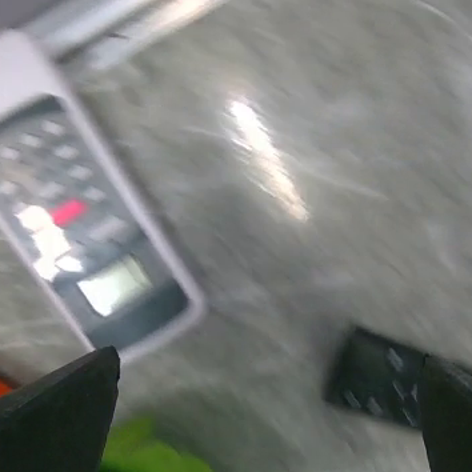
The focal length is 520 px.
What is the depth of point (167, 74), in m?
0.218
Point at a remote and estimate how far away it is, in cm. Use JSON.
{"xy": [27, 148], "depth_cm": 20.2}
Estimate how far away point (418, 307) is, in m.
0.250
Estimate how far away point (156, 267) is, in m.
0.217
